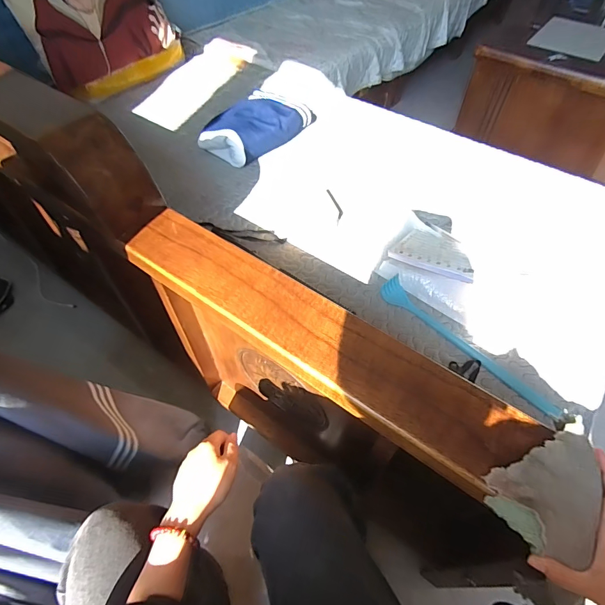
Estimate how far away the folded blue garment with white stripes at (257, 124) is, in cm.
99.0
